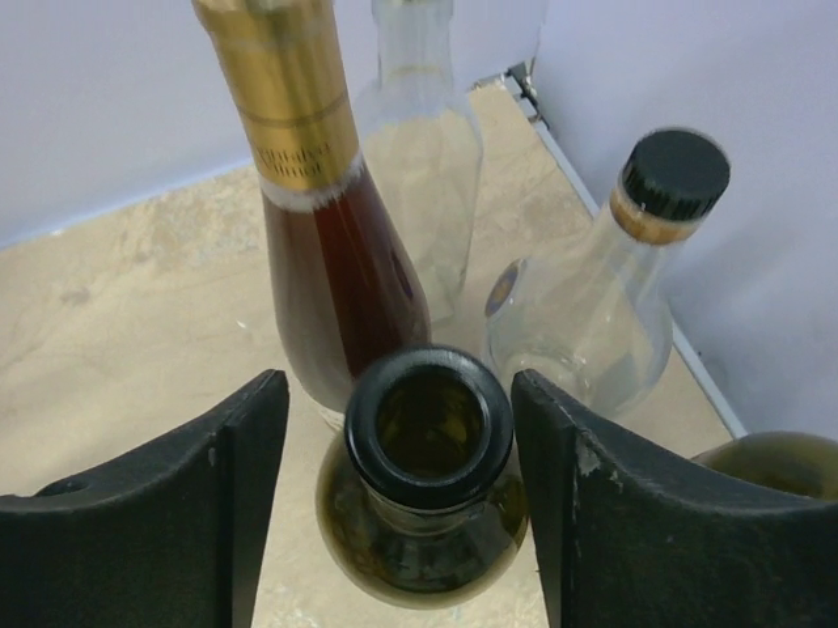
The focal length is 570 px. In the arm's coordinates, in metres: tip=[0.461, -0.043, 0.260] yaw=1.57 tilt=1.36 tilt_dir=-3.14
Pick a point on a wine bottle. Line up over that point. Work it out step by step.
Wine bottle: pixel (347, 291)
Going straight down, the gripper lands at: (424, 516)
Error right in the picture ≈ -0.021 m
Error up in the picture ≈ 0.048 m
Picture right, in the arm's axes = (cos(yaw), sin(yaw)) = (cos(1.57), sin(1.57)) = (0.001, 1.000)
Picture up, in the arm's axes = (-sin(yaw), cos(yaw)) = (-1.000, 0.001)
Move = error right * picture right + error up * picture up = -0.021 * (0.001, 1.000) + 0.048 * (-1.000, 0.001) = (-0.048, -0.021) m
Goal = tip + move = (0.461, -0.043) + (-0.048, -0.021) = (0.413, -0.064) m
Distance to move = sqrt((-0.048)^2 + (-0.021)^2) = 0.052 m
Lined up already (within 0.02 m)? 0.052 >= 0.02, so no
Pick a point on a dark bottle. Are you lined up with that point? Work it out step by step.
Dark bottle: pixel (420, 503)
Going straight down, the gripper lands at: (424, 516)
Error right in the picture ≈ 0.006 m
Error up in the picture ≈ -0.038 m (measured in the arm's xy plane; from this camera angle, the point appears above the landing spot)
Picture right, in the arm's axes = (cos(yaw), sin(yaw)) = (cos(1.57), sin(1.57)) = (0.001, 1.000)
Picture up, in the arm's axes = (-sin(yaw), cos(yaw)) = (-1.000, 0.001)
Move = error right * picture right + error up * picture up = 0.006 * (0.001, 1.000) + (-0.038) * (-1.000, 0.001) = (0.038, 0.006) m
Goal = tip + move = (0.461, -0.043) + (0.038, 0.006) = (0.499, -0.037) m
Distance to move = sqrt(0.038^2 + 0.006^2) = 0.038 m
Lined up (within 0.02 m)? 0.038 >= 0.02, so no
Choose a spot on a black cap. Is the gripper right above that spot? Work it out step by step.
Black cap: pixel (674, 175)
Going straight down, the gripper lands at: (424, 516)
Error right in the picture ≈ 0.079 m
Error up in the picture ≈ 0.055 m
Picture right, in the arm's axes = (cos(yaw), sin(yaw)) = (cos(1.57), sin(1.57)) = (0.001, 1.000)
Picture up, in the arm's axes = (-sin(yaw), cos(yaw)) = (-1.000, 0.001)
Move = error right * picture right + error up * picture up = 0.079 * (0.001, 1.000) + 0.055 * (-1.000, 0.001) = (-0.055, 0.079) m
Goal = tip + move = (0.461, -0.043) + (-0.055, 0.079) = (0.406, 0.036) m
Distance to move = sqrt((-0.055)^2 + 0.079^2) = 0.096 m
Lined up (within 0.02 m)? 0.096 >= 0.02, so no
